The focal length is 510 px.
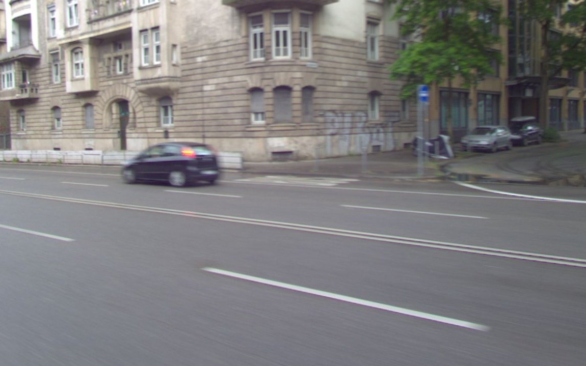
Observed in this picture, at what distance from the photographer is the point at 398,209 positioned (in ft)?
35.4

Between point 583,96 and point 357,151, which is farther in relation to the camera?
point 583,96

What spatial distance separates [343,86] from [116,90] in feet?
46.7

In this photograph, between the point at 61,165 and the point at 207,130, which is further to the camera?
the point at 61,165

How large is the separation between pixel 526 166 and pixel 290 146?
990 cm

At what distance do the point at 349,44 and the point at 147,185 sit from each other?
46.9ft

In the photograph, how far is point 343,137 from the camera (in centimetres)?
2668

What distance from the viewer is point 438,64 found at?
24434mm

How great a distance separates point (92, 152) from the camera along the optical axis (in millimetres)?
32943

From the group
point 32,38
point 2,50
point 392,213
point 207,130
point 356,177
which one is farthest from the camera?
point 2,50

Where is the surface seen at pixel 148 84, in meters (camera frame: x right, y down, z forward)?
(-8.05, -5.35, 27.49)

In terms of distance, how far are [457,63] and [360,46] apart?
5.22m

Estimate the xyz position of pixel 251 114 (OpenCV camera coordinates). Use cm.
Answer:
(-204, -329, 2491)

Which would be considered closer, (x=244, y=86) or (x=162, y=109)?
(x=244, y=86)

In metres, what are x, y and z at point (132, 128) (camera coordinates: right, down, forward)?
(-9.92, -3.27, 30.54)

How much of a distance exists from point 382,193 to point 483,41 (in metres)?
17.2

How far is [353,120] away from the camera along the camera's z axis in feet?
89.4

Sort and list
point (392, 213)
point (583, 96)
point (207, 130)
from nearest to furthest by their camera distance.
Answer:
point (392, 213) → point (207, 130) → point (583, 96)

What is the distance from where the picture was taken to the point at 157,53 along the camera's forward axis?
27.4 metres

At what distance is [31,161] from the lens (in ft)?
107

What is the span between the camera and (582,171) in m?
19.0

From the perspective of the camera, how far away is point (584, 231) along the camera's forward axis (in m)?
8.25

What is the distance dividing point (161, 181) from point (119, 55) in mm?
17476
